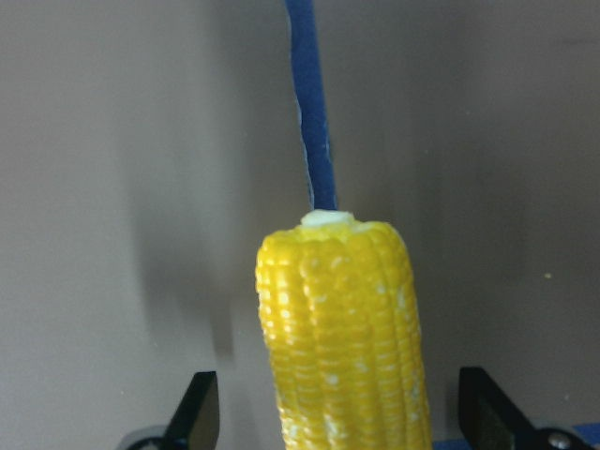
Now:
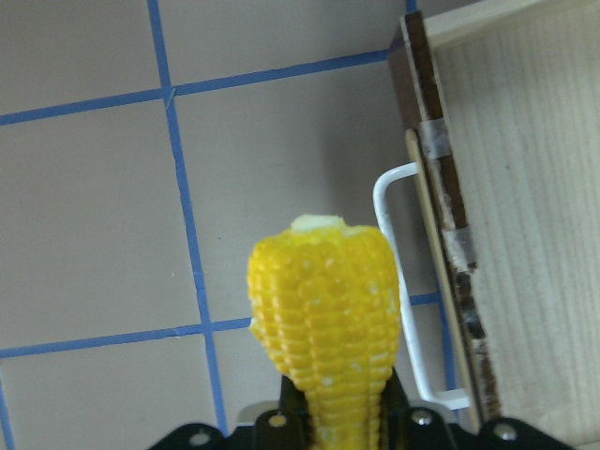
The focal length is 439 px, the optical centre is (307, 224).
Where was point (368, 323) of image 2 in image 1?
moved
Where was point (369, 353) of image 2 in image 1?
moved
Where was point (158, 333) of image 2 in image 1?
out of view
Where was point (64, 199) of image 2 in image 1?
out of view
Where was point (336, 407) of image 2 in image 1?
moved
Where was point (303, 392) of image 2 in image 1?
moved
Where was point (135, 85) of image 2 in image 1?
out of view
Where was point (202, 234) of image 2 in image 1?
hidden
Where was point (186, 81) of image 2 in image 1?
out of view
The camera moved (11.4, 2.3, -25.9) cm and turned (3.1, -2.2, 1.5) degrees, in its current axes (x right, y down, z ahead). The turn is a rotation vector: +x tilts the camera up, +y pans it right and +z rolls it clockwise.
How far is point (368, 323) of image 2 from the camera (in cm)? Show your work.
In image 1: it moved, so can't triangulate
Depth by eye: about 12.7 cm
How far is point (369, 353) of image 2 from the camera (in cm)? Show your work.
In image 1: it moved, so can't triangulate
Depth by eye: about 12.8 cm
